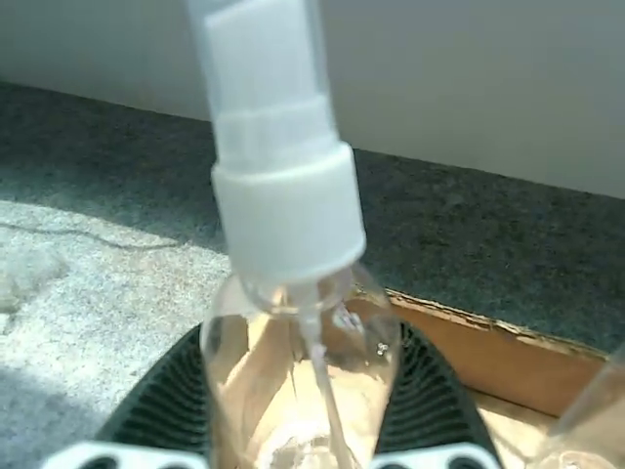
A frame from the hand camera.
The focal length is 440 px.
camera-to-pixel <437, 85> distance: 0.247 meters.
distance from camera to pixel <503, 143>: 0.256 meters.
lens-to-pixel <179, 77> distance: 0.310 meters.
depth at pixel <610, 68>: 0.210 meters.
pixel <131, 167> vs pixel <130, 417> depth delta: 0.208 meters.
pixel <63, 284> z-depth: 0.222 meters.
